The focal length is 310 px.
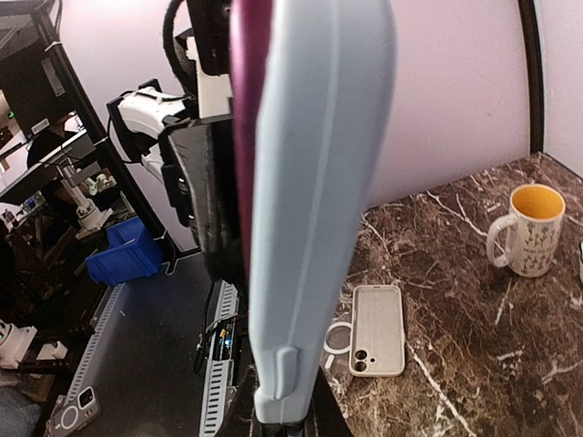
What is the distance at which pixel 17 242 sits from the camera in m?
2.513

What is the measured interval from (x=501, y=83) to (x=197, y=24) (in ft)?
2.427

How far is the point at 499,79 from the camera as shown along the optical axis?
1.824 ft

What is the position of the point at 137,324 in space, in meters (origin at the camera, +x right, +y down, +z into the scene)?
(-0.328, 0.236, 0.623)

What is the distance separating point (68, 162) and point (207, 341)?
0.630 meters

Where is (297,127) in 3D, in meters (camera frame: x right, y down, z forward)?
(0.002, -0.010, 0.032)

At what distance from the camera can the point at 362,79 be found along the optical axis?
0.031 m

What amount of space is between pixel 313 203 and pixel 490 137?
803 millimetres

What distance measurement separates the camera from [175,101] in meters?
0.346

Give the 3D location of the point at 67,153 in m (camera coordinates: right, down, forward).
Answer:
(-0.590, -0.181, 0.705)

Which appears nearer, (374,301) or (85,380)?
(374,301)

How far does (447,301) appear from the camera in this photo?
41.6cm

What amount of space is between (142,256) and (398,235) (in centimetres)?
59.9

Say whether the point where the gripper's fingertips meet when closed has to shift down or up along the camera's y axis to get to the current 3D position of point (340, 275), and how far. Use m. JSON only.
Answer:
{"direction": "up", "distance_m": 0.044}

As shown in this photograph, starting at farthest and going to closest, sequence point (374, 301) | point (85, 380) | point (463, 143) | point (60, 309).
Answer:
point (60, 309), point (463, 143), point (85, 380), point (374, 301)

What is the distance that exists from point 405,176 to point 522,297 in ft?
1.306

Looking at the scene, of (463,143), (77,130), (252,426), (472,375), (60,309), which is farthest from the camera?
(60,309)

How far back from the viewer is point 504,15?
1.558 feet

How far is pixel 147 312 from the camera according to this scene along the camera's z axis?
0.647 metres

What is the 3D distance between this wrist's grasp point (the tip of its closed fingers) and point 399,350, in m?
0.350

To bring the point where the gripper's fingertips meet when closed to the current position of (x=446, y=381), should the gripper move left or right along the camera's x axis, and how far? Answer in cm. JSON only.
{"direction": "right", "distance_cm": 20.7}

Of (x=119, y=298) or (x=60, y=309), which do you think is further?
(x=60, y=309)

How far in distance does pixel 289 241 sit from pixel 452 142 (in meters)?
0.743

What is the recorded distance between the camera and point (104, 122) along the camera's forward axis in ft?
1.960

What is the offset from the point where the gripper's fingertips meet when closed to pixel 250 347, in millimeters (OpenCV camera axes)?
(-55, 159, 390)

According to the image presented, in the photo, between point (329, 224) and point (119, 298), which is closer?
point (329, 224)

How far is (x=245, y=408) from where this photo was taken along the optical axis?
0.066 metres
